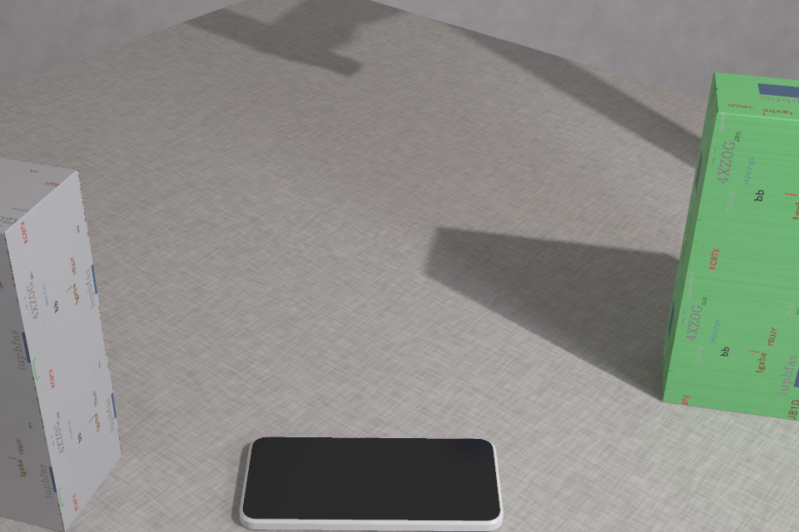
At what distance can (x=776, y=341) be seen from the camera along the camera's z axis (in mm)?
709

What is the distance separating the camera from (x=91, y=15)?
2.80 metres

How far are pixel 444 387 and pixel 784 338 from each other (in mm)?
222

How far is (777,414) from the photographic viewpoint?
2.424 feet

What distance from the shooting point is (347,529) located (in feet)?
2.12

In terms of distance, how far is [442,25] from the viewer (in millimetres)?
1333

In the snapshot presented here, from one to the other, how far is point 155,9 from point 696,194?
92.13 inches

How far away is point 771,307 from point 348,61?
659mm

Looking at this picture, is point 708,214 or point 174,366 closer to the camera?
point 708,214

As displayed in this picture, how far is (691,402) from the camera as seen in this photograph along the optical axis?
74.8cm

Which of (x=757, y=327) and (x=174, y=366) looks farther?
(x=174, y=366)

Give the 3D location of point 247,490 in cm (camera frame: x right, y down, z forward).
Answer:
(-9.0, 13.3, 66.3)

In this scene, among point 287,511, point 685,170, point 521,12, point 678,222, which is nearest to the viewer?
point 287,511

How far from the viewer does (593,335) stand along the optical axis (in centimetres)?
81.5

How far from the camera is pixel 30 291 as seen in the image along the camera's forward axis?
22.24 inches

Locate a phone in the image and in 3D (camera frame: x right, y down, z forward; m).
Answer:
[371,485], at (-0.017, 0.131, 0.669)

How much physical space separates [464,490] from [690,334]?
7.09 inches

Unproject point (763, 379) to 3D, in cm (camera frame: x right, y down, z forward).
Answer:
(23.5, 7.3, 72.6)
